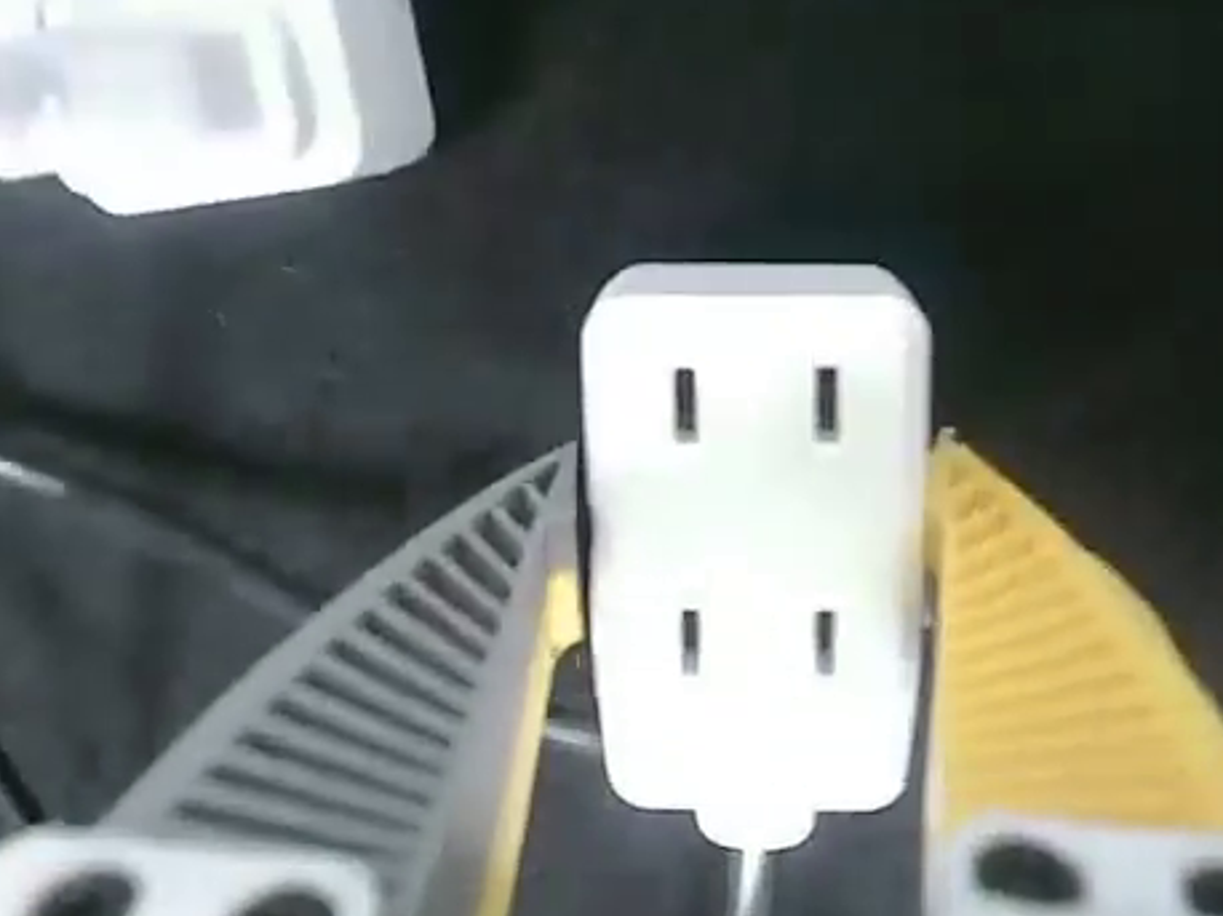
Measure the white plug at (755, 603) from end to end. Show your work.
Actual size ~ 5.3 cm
Opposite edges: (755, 265), (755, 847)
Apparent size = 847 - 265 = 582 px
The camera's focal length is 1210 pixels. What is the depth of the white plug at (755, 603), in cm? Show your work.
Depth = focal length * actual size / apparent size = 1210 * 5.3 / 582 = 11.0 cm
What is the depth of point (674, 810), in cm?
14.8
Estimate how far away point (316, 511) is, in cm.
14.3
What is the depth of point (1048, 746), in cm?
8.5
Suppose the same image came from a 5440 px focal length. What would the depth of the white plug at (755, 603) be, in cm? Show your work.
Depth = focal length * actual size / apparent size = 5440 * 5.3 / 582 = 49.5 cm
